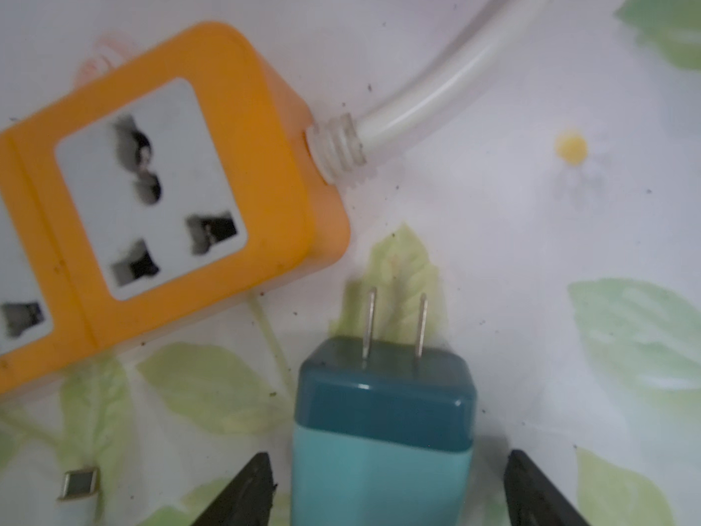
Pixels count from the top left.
1. in the photo, does the orange power strip located at x=131, y=212 have to go down or up to get to the teal charger plug located at x=381, y=460? Format: JSON
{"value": "down"}
2. Moving the teal charger plug located at x=381, y=460 toward the orange power strip located at x=131, y=212: is that a move to the left or to the right in this view? Format: JSON
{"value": "left"}
